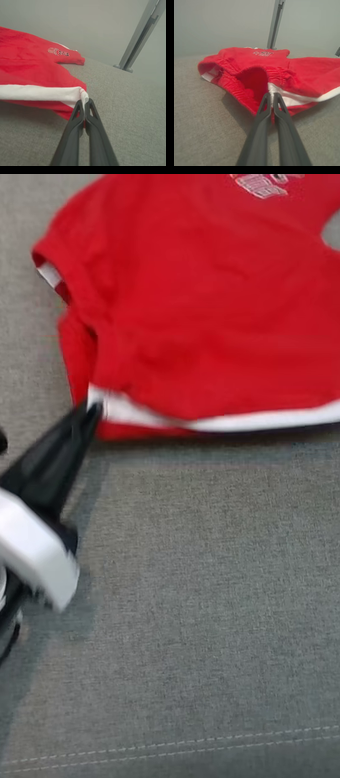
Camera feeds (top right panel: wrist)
between the point at <207, 61> and the point at <222, 159> which is further from camera
Answer: The point at <207, 61>.
How far does the camera sit from the point at <231, 30>? Roughly is fine. Don't use digits.
Answer: Twenty-three inches.
Looking at this photo, is the point at <185, 79> or the point at <230, 115> farther from where the picture was taken?
Answer: The point at <185, 79>.
How much distance lies between the point at <210, 50> and the point at <231, 30>, point to point? Roughly is fine. Don't use digits.
Answer: Six inches.
What's the camera's distance to the point at <210, 50>? Roughly is fine. Don't use digits.
Answer: Twenty-four inches.
What's the camera depth reading for the point at <264, 23>? Roughly is fine. Don't use digits.
Answer: Twenty-five inches.
